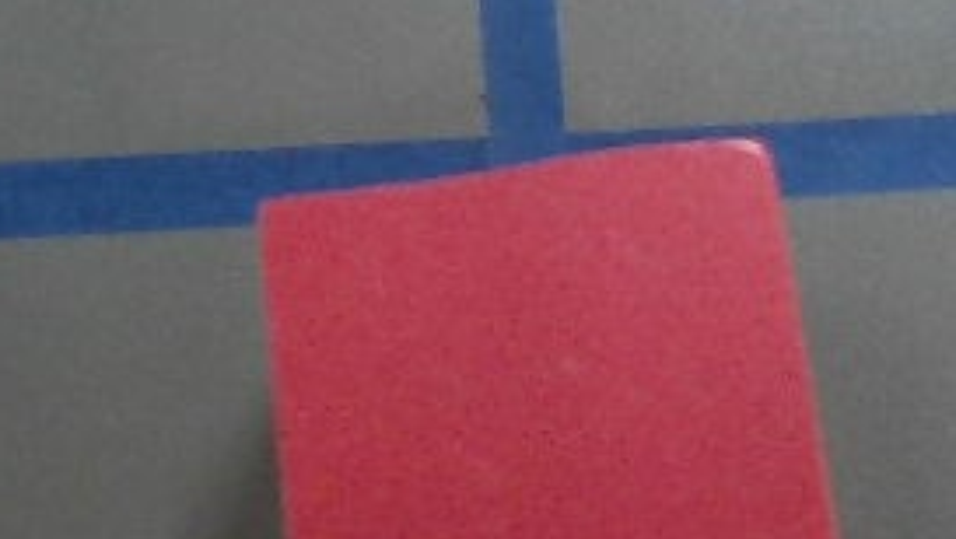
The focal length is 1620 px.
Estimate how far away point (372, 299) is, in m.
0.152
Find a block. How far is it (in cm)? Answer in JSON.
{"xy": [558, 491], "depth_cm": 14.8}
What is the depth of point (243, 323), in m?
0.204
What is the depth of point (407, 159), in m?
0.207
